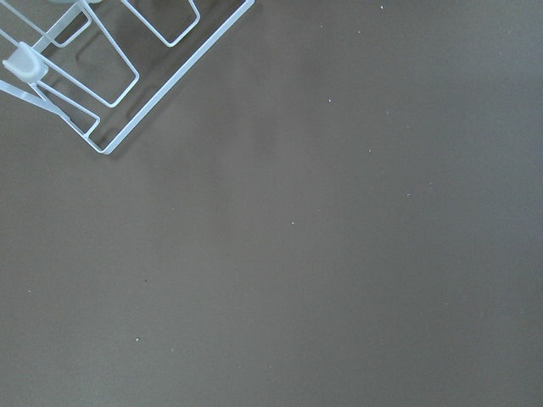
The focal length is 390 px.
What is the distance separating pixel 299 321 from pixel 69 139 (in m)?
0.306

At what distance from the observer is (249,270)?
0.408m

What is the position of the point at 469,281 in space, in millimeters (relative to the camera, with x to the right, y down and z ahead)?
(202, 77, 402)

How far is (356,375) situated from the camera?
1.326 feet

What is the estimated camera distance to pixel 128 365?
41.0 cm

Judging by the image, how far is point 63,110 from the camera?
0.413 m

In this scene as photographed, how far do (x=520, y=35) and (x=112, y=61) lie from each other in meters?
0.423

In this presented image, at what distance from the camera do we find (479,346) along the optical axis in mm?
401

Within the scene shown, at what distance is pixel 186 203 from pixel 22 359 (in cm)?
23.9

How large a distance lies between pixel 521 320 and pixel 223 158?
347 mm

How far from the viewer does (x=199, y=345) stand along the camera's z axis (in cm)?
40.8

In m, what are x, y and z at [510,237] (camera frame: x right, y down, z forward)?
(0.243, 0.033, 0.402)

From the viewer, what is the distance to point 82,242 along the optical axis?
1.352ft

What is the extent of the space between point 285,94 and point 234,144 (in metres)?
0.074

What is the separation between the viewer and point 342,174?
40.6 centimetres

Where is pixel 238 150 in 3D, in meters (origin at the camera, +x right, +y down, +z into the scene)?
(-0.034, -0.057, 0.409)

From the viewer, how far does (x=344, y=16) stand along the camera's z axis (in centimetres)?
40.7

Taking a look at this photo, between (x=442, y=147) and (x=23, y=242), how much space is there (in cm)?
44.7
